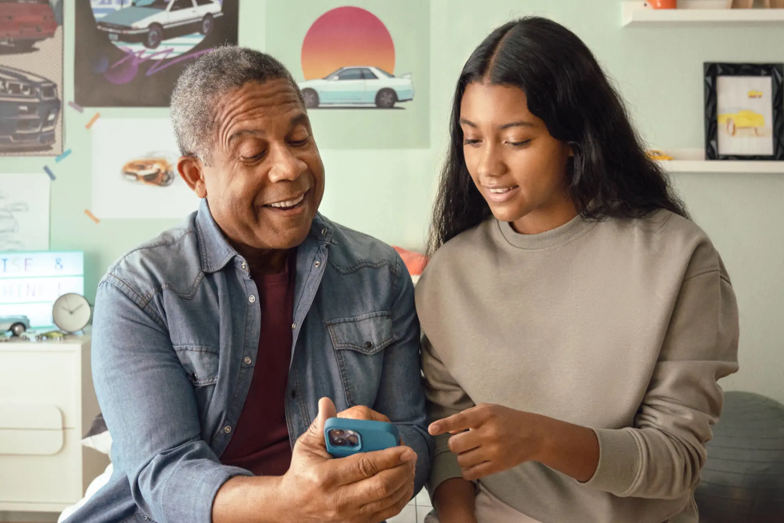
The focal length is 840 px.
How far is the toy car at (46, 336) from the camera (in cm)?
289.3
